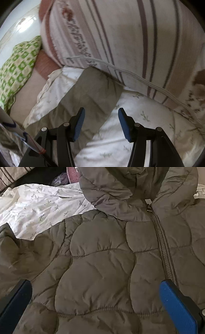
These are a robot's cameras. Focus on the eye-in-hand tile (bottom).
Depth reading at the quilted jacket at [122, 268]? Roughly 21.2 centimeters
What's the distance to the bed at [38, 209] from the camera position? Roughly 41.7 centimeters
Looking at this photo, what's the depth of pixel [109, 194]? Roughly 31.0 centimeters
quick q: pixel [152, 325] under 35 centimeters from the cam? Yes
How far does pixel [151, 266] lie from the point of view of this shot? Roughly 20.8 centimeters
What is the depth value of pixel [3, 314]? Roughly 6.6 centimeters
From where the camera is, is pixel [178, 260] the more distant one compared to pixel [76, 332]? Yes
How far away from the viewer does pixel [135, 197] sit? Roughly 31.2 centimeters
